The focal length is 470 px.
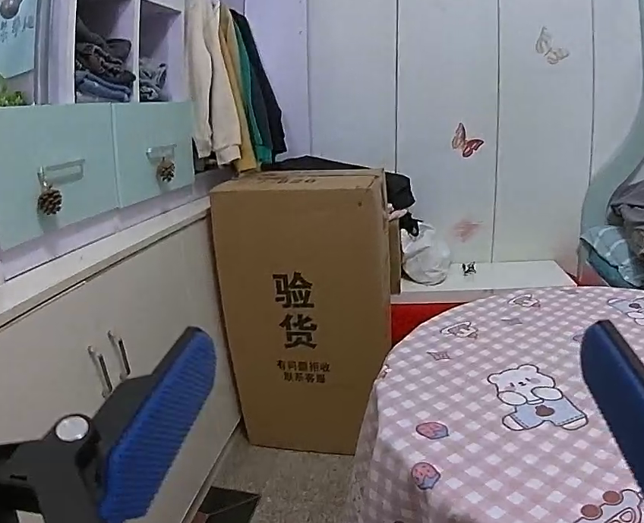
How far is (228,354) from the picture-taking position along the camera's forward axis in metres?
1.367

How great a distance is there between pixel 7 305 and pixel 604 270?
176.6cm

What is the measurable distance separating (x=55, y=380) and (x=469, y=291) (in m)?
1.305

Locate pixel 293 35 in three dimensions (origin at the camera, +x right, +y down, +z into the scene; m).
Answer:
(-0.131, -0.857, 1.642)

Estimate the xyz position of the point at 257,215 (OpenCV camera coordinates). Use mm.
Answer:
(-165, -114, 1189)

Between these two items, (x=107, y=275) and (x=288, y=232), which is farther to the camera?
(x=288, y=232)

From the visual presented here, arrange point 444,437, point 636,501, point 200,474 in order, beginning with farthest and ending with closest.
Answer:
point 200,474
point 444,437
point 636,501

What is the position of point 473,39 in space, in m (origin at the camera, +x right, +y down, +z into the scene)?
(0.566, -0.845, 1.572)

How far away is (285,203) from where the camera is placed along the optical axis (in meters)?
1.163

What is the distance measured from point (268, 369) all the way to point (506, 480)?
1044 millimetres

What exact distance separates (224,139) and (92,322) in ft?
2.409

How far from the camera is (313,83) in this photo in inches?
68.67

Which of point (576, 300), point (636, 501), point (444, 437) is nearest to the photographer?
point (636, 501)

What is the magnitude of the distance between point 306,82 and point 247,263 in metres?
0.838

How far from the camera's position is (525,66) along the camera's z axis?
1560 mm

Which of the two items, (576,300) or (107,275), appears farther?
(107,275)

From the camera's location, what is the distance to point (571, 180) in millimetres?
1655

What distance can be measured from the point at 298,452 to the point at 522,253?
45.91 inches

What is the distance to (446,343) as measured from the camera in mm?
595

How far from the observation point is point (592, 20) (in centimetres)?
143.5

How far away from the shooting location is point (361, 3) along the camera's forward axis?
5.286 ft

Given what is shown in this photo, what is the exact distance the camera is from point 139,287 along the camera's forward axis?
0.942 meters

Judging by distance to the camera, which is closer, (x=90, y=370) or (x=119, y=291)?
(x=90, y=370)
